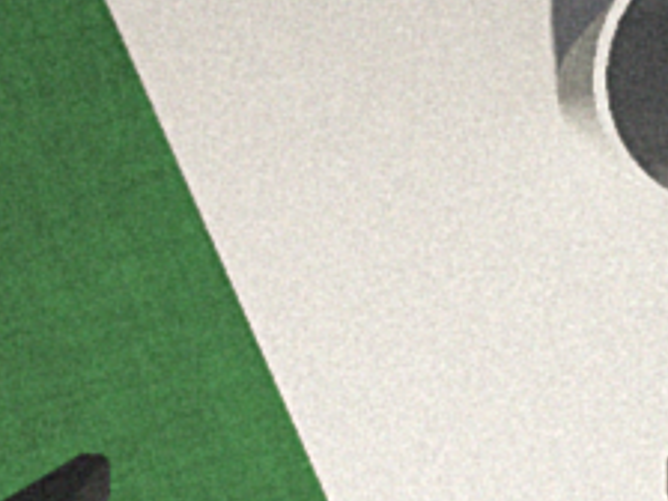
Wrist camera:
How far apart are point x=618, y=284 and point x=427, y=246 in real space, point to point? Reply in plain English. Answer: Best guess: 7.3 cm.
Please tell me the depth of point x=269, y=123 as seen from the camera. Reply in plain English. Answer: Looks like 35.8 cm.
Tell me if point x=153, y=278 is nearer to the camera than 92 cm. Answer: Yes
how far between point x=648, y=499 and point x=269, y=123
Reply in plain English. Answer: About 20.4 cm, straight-line.
